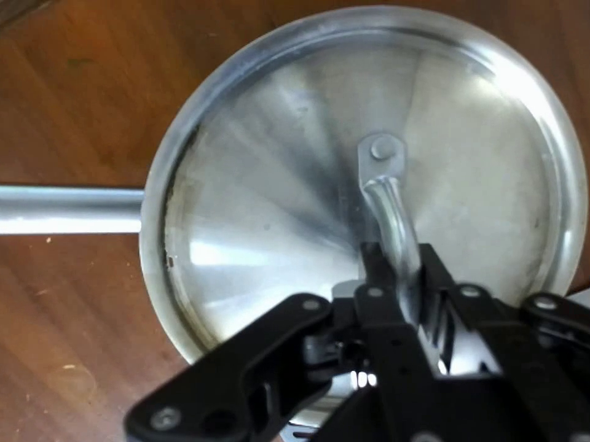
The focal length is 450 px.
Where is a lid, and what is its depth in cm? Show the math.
Location: (257, 220)
Edge pixels: (143, 207), (574, 131)
Size in the image = √((574 − 143)² + (207 − 131)²) = 438 px
Actual size ≈ 17.3 cm
Distance from the camera = focal length × actual size / size in the image = 450 × 17.3 / 438 = 17.8 cm
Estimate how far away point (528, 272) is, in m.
0.20
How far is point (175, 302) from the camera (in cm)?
18.6
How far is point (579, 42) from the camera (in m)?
0.32
